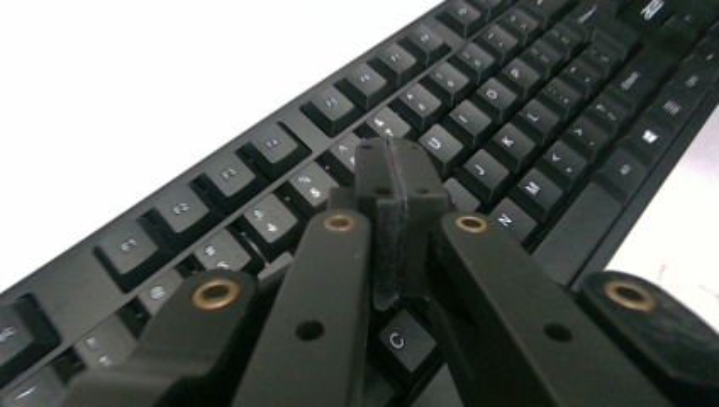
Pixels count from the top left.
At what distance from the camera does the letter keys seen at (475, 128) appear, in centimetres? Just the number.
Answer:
14.4
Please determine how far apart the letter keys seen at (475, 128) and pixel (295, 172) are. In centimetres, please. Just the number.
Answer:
7.2
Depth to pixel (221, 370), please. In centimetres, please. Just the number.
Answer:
5.2
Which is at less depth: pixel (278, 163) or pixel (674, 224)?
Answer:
pixel (278, 163)
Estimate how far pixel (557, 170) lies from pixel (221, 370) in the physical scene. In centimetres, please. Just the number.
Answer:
13.5
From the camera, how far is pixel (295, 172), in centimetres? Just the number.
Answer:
13.1
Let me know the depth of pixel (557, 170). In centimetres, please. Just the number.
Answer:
14.1
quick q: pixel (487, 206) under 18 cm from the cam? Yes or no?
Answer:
yes
